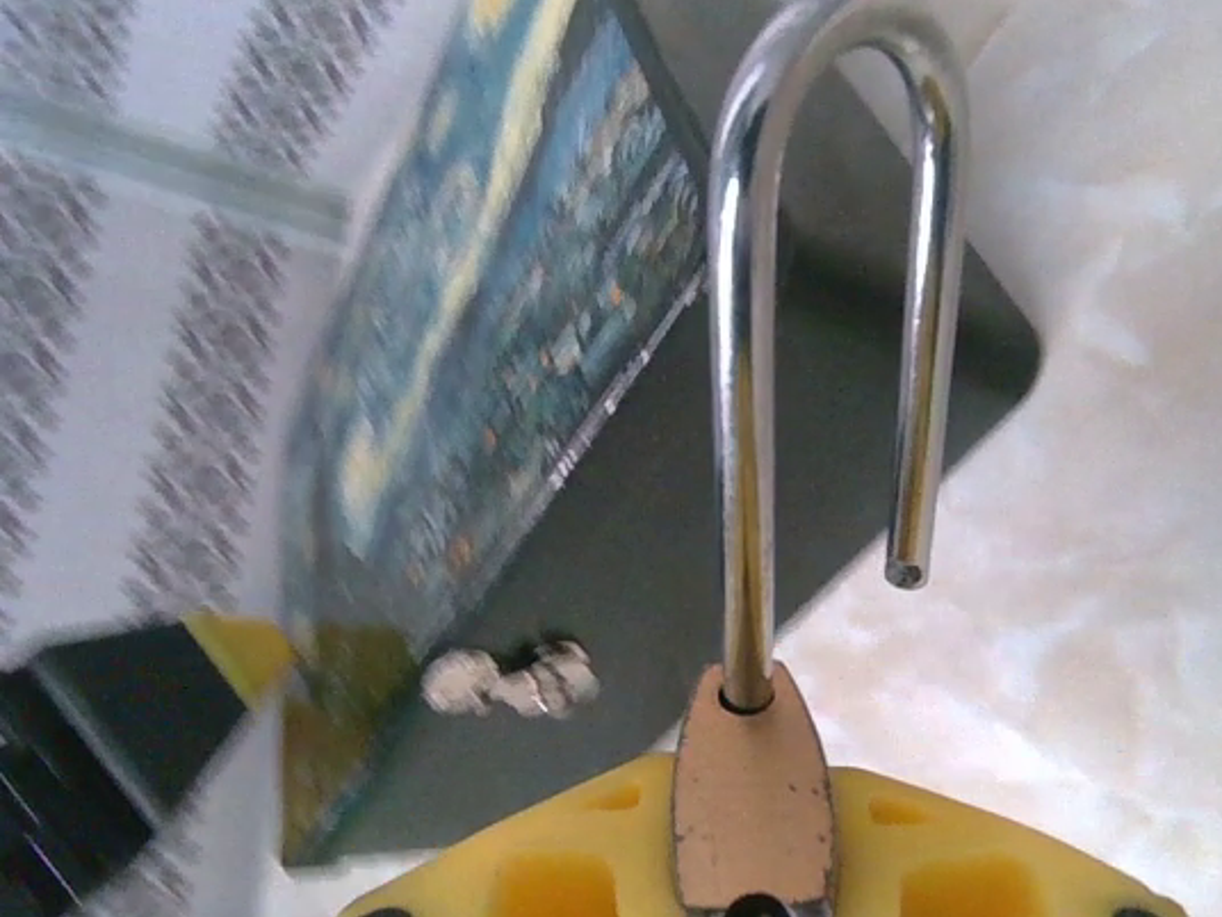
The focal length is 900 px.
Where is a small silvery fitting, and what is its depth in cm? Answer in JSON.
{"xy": [509, 676], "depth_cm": 20.0}
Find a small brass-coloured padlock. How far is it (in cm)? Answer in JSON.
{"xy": [755, 799], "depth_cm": 7.6}
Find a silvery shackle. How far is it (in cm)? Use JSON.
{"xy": [744, 331], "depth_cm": 7.4}
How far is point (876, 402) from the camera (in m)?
0.159
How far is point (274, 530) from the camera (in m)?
0.714
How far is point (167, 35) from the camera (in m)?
0.593
